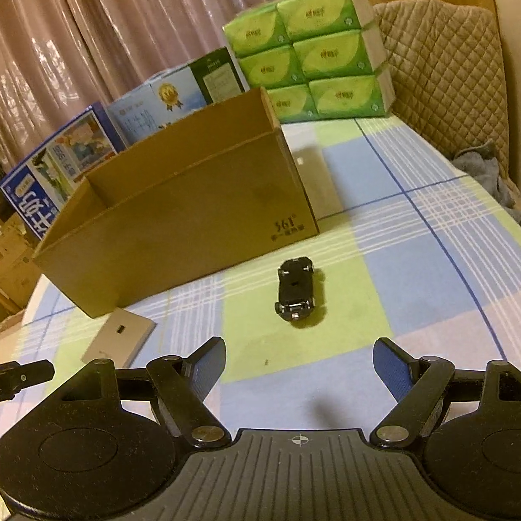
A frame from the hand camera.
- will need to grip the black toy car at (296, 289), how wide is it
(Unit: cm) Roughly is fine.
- about 3 cm
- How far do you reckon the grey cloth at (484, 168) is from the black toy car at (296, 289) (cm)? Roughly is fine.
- about 66 cm
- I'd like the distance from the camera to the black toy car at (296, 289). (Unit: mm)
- about 270 mm
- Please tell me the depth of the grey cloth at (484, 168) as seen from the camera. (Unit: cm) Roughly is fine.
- about 66 cm
